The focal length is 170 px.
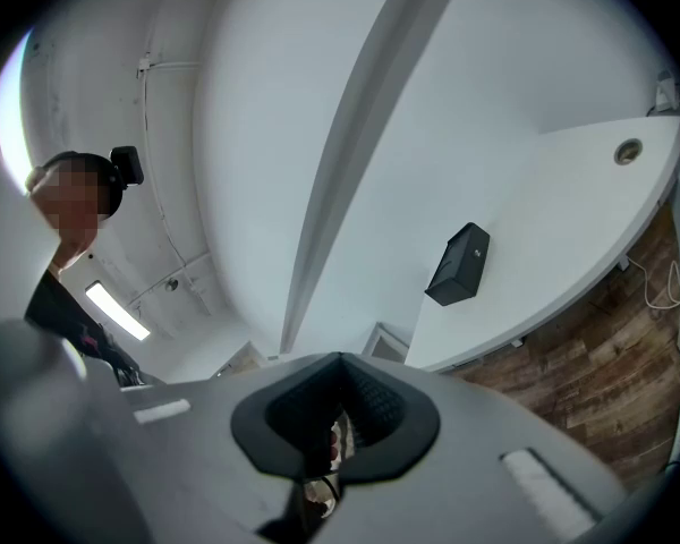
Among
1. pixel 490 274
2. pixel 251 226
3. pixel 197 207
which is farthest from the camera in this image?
pixel 197 207

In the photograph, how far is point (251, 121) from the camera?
716mm

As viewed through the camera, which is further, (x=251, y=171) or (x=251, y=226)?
(x=251, y=226)

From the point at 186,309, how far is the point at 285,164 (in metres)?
2.828

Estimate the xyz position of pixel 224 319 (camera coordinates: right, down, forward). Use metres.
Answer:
(-2.132, 0.873, 2.782)

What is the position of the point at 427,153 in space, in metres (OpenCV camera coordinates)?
(0.354, -0.478, 0.566)

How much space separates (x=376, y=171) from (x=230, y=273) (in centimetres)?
201.7

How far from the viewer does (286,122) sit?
0.632 m

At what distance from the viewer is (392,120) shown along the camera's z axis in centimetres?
55.8

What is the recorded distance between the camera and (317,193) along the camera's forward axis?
2.639ft

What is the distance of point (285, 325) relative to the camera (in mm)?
1835

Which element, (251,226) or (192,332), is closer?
(251,226)

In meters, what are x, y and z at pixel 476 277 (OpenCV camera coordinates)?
(0.361, 0.014, 0.383)

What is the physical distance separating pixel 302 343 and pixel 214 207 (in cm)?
189.8

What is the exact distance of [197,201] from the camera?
60.83 inches

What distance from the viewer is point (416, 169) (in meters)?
0.621

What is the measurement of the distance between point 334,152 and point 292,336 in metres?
2.136

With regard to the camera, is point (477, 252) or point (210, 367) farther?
point (210, 367)

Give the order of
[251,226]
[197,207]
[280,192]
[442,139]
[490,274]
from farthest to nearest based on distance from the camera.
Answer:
[197,207] > [251,226] > [280,192] > [442,139] > [490,274]

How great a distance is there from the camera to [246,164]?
0.897m

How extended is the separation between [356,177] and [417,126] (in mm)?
357

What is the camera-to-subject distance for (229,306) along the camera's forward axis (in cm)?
291.3

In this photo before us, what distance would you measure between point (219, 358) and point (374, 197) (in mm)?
3301
